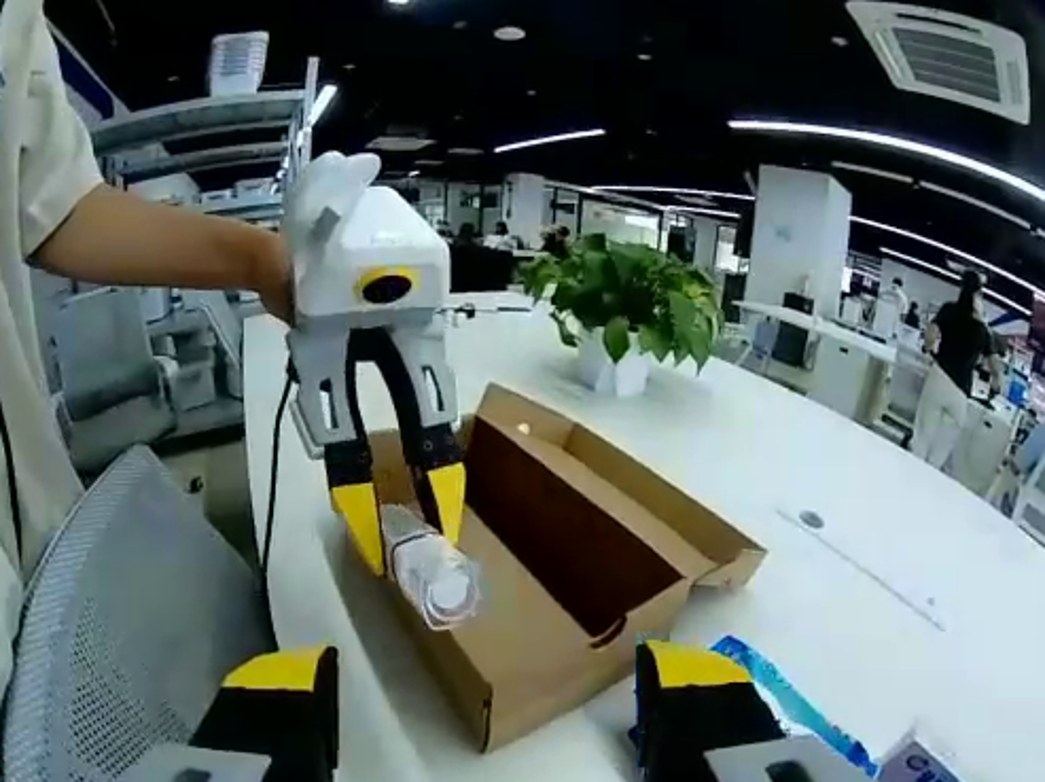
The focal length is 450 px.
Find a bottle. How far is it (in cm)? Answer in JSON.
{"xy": [435, 569], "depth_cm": 17.8}
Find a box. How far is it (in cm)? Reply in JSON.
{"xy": [579, 558], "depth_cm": 35.4}
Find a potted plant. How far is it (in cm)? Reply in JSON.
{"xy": [622, 297], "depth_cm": 68.6}
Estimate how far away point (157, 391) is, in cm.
156.9
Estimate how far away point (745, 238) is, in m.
4.614
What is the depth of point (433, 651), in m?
0.269
